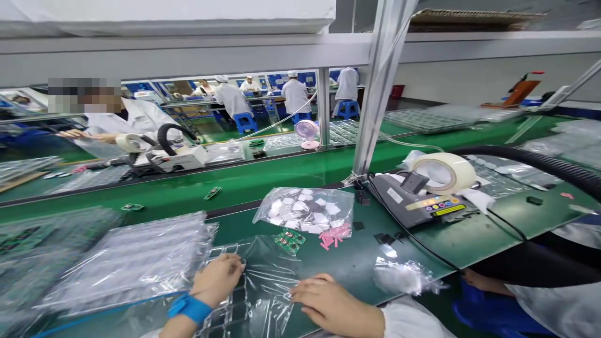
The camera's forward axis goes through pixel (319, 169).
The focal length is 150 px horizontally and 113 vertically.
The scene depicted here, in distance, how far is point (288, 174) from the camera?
981 millimetres

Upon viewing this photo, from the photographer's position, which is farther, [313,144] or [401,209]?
[313,144]

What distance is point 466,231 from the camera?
0.398 m

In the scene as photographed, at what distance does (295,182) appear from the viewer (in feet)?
3.450

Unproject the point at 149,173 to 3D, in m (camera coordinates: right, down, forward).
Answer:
(-0.806, 0.025, 0.707)

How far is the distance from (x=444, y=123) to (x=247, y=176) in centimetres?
139.1

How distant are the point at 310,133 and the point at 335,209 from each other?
0.509 m

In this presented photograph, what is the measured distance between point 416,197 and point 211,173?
984 millimetres

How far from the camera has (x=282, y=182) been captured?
3.419 ft

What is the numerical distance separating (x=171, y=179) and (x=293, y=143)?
2.093 feet

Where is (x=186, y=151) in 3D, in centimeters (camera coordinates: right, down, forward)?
(-60.8, -10.9, 68.3)

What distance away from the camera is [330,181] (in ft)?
3.451

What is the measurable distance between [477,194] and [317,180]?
2.605 feet

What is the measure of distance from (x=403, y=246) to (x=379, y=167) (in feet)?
2.054

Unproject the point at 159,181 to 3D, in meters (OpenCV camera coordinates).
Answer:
(-0.720, 0.072, 0.669)

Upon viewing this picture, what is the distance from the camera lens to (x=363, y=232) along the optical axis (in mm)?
403

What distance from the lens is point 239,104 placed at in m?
2.978

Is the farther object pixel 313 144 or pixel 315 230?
pixel 313 144

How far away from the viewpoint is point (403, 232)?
39.7 cm

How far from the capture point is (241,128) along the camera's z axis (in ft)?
10.589
